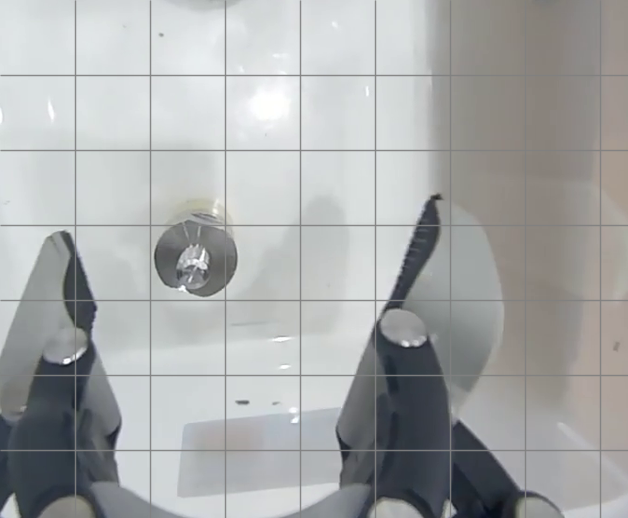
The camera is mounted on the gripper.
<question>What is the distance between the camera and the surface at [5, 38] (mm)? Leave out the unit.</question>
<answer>139</answer>
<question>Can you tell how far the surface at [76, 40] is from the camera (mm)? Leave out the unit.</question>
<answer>145</answer>
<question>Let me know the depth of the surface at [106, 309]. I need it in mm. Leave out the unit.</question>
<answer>170</answer>
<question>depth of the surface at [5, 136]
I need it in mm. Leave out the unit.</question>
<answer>148</answer>
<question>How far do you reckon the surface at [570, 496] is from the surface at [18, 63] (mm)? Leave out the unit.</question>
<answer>214</answer>
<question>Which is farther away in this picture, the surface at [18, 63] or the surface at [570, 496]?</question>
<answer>surface at [18, 63]</answer>
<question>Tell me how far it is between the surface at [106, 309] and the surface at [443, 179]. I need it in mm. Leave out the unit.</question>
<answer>142</answer>
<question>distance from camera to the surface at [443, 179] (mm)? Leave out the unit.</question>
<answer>177</answer>
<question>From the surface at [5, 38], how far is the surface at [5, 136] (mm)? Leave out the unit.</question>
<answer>36</answer>
